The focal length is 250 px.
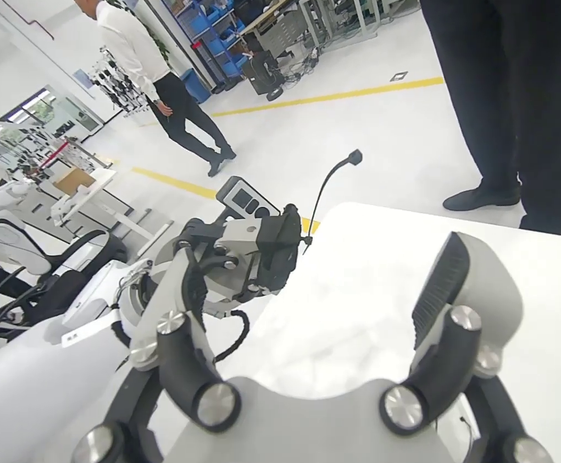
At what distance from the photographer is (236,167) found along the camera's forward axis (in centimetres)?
272.7

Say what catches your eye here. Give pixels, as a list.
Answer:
- zip tie [325,189]

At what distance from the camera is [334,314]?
1.355 ft

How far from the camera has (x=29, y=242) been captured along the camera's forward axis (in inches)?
92.28

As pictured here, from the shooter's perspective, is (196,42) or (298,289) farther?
(196,42)

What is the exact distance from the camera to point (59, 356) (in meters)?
0.206

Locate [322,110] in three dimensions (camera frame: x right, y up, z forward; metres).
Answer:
(0.449, 1.234, 2.460)

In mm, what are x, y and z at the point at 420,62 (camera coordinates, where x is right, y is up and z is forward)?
(1245, 1494, 2019)

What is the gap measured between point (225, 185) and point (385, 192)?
134.7 cm

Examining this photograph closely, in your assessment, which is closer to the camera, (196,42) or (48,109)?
(196,42)

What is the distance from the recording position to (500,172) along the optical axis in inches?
33.31

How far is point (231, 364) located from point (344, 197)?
1302mm

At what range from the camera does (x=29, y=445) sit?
20.8cm

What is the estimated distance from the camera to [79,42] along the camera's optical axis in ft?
16.780

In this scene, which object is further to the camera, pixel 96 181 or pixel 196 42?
pixel 196 42

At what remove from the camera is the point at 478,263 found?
7.1 cm

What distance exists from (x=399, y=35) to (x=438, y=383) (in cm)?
355.8

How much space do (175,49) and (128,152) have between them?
7.216 feet
